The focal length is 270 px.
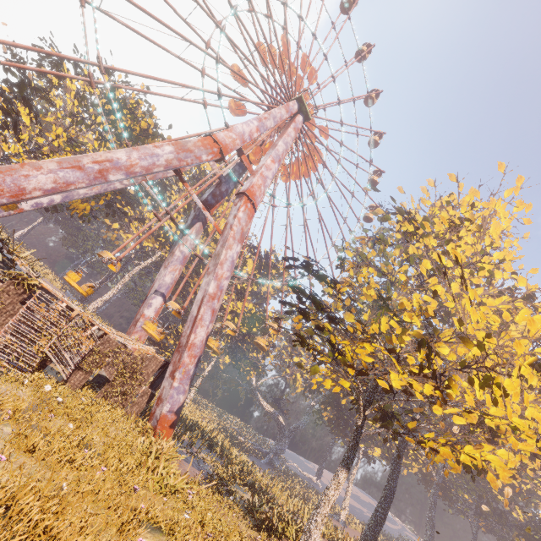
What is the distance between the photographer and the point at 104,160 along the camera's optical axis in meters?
12.4

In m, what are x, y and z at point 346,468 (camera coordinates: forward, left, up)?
(11.53, -3.23, -8.45)

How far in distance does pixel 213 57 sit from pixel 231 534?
2655 cm

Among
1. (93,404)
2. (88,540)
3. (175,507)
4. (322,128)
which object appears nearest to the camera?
(88,540)

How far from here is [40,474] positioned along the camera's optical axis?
703cm

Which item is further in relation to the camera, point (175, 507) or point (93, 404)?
point (93, 404)

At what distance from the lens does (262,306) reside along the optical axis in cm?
5397

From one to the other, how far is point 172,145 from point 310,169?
55.8ft

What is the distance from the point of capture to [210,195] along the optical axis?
78.4 feet

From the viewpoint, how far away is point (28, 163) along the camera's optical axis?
10570 millimetres

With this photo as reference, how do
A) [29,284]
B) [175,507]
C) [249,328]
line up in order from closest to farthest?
[175,507] < [29,284] < [249,328]

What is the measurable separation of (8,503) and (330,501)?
10.6m

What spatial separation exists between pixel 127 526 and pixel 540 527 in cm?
5576

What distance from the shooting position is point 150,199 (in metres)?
44.0

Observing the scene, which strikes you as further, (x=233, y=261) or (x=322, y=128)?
(x=322, y=128)

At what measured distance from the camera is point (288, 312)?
11344mm

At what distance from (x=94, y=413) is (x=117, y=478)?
409 centimetres

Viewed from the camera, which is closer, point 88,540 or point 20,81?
point 88,540

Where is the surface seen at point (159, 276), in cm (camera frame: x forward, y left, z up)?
(2241, 921, -53)

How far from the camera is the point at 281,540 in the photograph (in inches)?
458

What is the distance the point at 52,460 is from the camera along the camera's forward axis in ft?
24.8

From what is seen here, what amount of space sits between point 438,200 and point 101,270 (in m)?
80.8

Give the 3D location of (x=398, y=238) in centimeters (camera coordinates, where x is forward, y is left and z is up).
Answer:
(1495, -708, 175)
